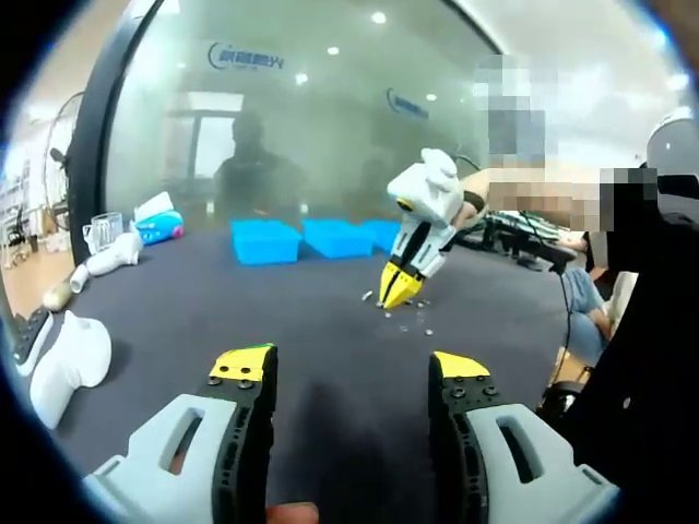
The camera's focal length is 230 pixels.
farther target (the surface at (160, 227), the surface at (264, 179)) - The surface at (264, 179).
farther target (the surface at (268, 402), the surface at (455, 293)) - The surface at (455, 293).
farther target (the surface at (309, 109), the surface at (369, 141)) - The surface at (369, 141).
